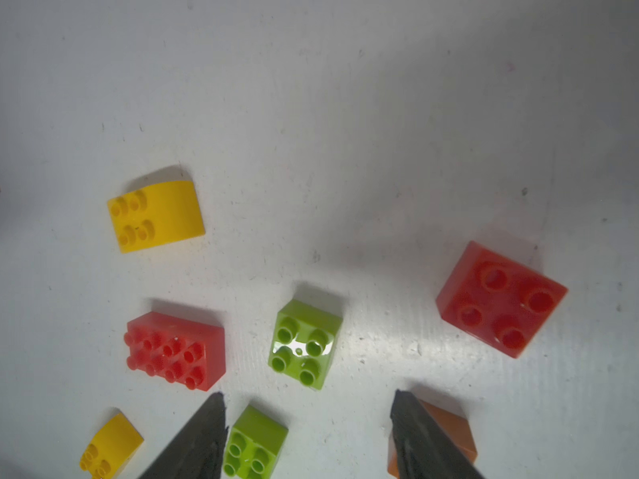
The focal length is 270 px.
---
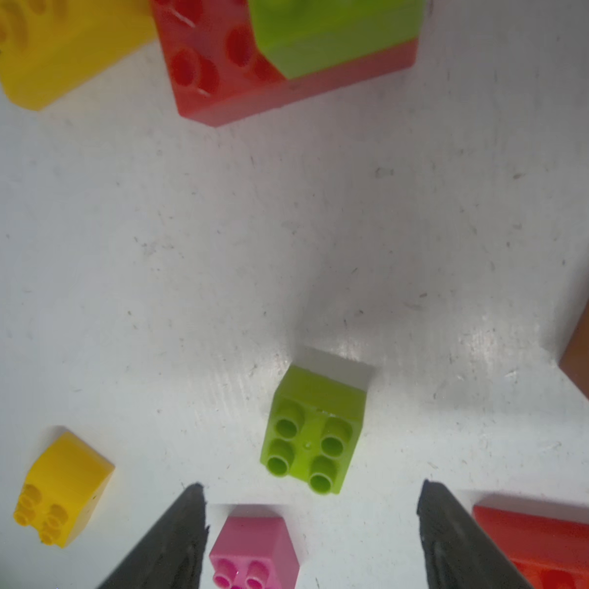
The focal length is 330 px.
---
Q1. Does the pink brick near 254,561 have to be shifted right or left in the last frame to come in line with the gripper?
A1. right

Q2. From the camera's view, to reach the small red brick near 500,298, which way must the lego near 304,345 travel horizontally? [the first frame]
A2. right

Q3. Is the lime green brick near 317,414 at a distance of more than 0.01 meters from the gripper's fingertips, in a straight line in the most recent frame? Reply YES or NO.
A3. YES

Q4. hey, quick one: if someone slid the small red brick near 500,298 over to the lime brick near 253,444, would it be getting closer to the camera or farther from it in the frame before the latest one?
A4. farther

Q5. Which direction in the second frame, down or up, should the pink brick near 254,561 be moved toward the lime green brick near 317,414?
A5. up

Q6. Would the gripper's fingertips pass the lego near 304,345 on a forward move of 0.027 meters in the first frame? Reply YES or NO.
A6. NO

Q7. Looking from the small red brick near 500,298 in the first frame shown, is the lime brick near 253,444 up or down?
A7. down

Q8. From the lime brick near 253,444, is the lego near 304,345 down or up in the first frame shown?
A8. up

